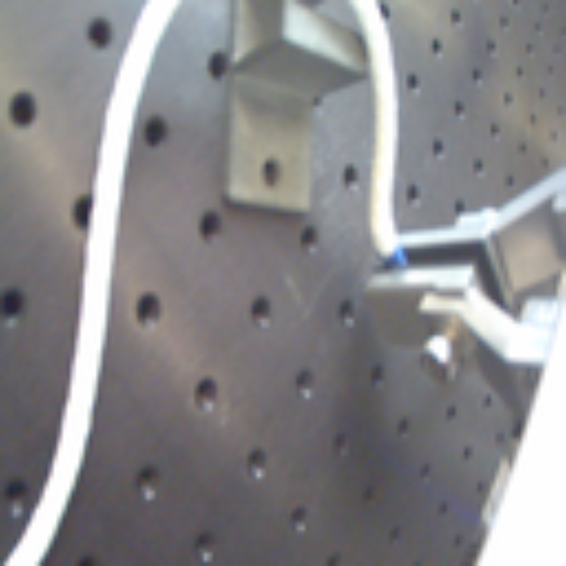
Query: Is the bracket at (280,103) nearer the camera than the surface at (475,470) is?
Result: Yes.
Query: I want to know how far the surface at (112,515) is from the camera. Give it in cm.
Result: 11.0 cm or so.
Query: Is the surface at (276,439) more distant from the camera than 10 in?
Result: No.
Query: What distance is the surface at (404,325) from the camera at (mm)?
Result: 130 mm.
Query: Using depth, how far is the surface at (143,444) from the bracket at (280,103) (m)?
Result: Straight line: 0.083 m.
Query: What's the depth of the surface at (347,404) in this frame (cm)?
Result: About 15.9 cm from the camera.
